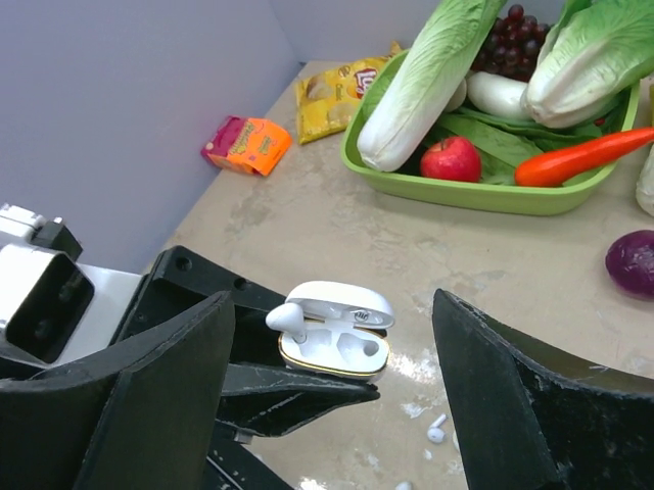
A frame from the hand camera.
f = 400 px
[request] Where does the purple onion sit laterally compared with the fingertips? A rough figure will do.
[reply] 298 millimeters to the right
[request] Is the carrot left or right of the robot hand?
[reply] right
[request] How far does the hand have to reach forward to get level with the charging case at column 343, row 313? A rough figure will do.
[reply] 18 millimeters
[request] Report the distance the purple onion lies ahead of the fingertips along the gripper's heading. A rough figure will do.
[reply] 171 millimeters
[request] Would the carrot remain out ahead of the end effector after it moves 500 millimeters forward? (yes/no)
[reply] no
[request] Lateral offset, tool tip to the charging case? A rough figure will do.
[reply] 6 millimeters to the right
